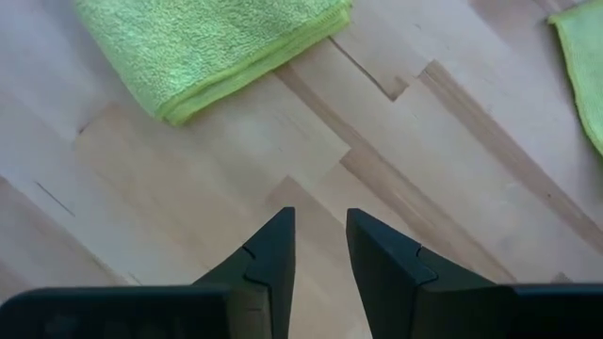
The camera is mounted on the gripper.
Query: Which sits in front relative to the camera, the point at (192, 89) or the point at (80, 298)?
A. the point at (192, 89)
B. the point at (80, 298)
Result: B.
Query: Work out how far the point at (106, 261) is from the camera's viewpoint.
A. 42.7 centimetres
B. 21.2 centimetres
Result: B.
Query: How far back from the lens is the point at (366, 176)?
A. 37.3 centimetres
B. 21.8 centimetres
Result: B.
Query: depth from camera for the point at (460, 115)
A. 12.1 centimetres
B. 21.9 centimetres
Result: B.
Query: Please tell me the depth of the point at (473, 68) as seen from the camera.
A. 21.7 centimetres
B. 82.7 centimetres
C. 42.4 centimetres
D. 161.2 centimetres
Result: A.
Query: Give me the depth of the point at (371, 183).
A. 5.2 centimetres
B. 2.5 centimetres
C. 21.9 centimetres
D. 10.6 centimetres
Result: C.
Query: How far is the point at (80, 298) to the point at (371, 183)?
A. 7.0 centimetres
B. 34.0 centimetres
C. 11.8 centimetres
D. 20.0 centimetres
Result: D.
